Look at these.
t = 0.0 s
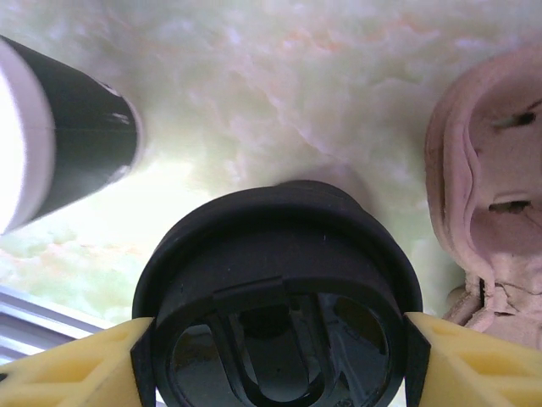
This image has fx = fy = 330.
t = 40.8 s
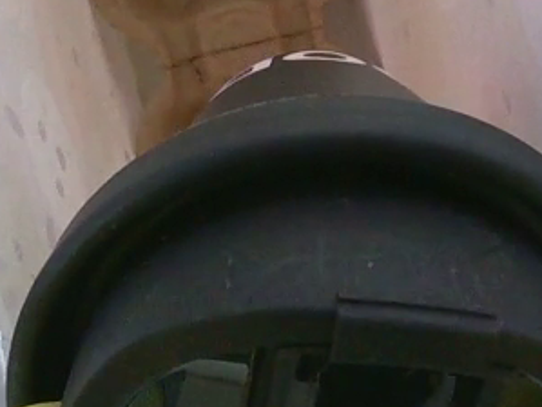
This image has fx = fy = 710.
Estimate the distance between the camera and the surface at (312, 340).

Around 72 mm.

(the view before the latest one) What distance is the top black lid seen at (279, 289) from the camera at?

Somewhere near 74 mm.

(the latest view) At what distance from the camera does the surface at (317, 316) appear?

71 mm from the camera.

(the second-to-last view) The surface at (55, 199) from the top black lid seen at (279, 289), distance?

That's roughly 107 mm.

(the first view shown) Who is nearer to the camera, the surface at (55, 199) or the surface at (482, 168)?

The surface at (55, 199).

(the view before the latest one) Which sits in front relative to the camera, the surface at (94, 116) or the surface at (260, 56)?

the surface at (94, 116)

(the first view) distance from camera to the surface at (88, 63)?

Approximately 201 mm.

